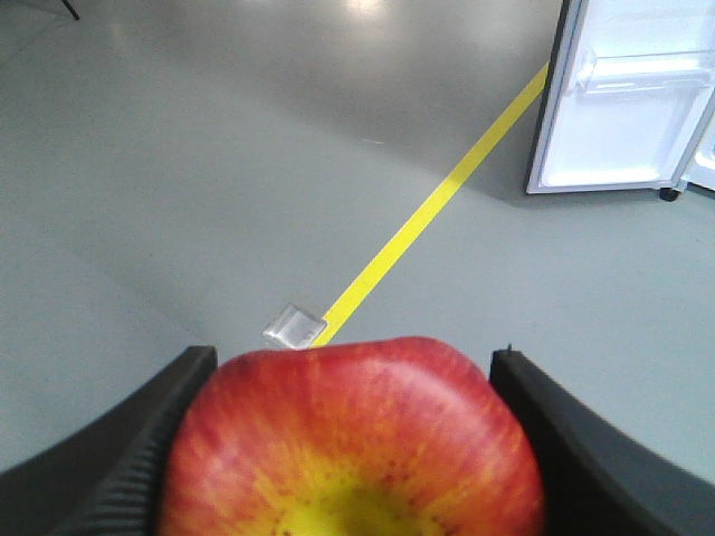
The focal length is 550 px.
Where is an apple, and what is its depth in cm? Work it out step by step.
Position in the image: (385, 438)
Endpoints: (177, 436), (524, 436)
Span in pixels = 524 - 177 = 347 px
True span ≈ 5.9 cm
Distance = focal length * true span / span in pixels = 550 * 5.9 / 347 = 9.4 cm
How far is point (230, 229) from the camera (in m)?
1.564
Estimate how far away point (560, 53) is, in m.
1.170
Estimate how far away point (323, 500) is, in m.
0.090
